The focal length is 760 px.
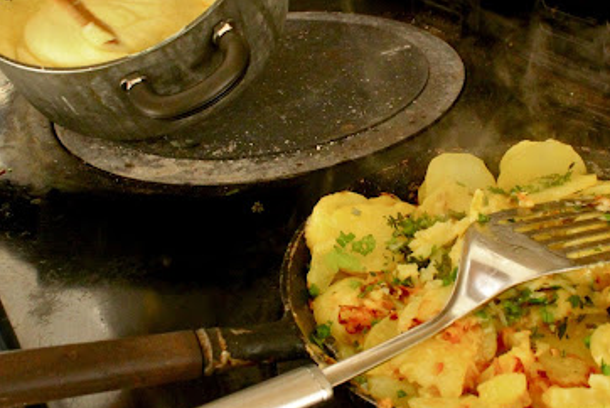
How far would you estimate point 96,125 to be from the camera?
0.99 meters

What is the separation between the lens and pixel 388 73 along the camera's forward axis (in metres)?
1.23

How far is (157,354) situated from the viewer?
595 millimetres

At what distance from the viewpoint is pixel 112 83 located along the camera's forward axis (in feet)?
3.00

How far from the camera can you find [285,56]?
1.32m

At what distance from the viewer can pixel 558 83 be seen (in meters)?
1.17

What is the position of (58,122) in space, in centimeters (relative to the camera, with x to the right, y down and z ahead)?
(-32, -11, 102)

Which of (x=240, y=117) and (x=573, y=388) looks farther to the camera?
(x=240, y=117)

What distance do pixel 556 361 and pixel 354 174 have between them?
1.47 ft

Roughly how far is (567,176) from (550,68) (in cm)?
46

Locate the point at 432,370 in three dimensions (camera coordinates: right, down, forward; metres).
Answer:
(0.10, 0.13, 0.61)

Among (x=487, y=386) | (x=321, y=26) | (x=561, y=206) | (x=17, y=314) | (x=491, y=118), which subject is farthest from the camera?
(x=321, y=26)

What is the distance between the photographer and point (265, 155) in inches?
42.3

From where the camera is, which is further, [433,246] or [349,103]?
[349,103]

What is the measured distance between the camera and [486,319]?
2.14 feet

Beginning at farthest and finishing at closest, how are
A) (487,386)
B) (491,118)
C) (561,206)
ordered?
(491,118)
(561,206)
(487,386)

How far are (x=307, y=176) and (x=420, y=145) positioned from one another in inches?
6.7

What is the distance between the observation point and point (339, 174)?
1.02 meters

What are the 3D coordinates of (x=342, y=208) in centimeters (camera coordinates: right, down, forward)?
(4, 0, 76)

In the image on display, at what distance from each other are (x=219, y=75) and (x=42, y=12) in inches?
13.8

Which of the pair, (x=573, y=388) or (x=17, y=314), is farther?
(x=17, y=314)

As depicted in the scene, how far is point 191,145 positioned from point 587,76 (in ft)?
1.98

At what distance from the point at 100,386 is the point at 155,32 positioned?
0.59 meters
